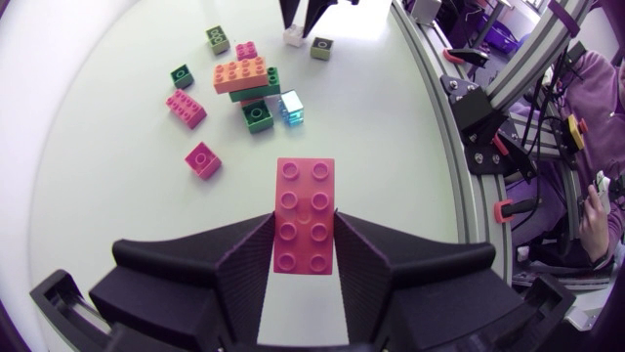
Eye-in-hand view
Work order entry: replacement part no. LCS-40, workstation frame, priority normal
How far is the spot at pixel 241,44 from where the picture was taken? (Unit: millimetres) A rough figure will do. Write numbers in words. three hundred eleven millimetres
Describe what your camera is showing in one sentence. A gripper holds a pinkish-red toy brick above a pale table where more colourful bricks are scattered, with a metal frame and a person in purple off to the right.
Which is further into the scene, the spot at pixel 133,227 or the red brick located at 305,196? the spot at pixel 133,227
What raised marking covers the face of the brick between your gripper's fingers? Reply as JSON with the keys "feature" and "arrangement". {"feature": "round studs", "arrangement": "two columns of four"}
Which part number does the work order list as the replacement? Part no. LCS-40
Between the red brick located at 305,196 and the spot at pixel 473,99, what's the distance? (Unit: millimetres) A rough figure will do. Write numbers in words. two hundred fifty-three millimetres
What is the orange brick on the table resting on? The orange brick is resting on top of green bricks.
